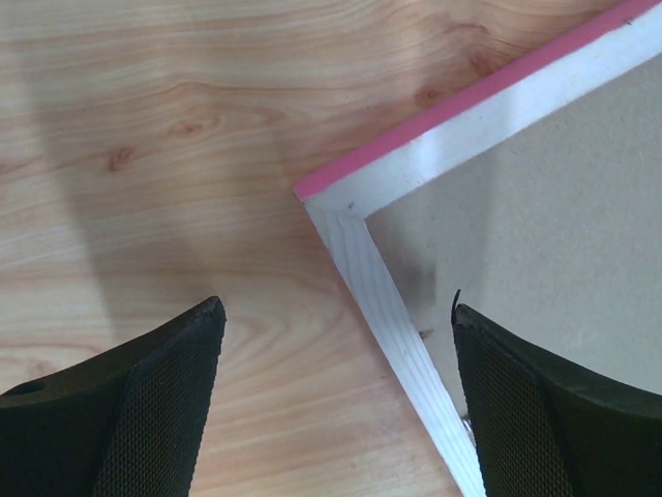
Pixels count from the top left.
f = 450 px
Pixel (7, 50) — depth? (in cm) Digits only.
11.3
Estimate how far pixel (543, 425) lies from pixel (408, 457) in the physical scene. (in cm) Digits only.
14.3
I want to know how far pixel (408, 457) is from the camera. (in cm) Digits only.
20.7
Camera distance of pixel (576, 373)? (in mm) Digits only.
86
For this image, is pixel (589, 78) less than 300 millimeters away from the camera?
yep
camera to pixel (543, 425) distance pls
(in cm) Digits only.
8.0
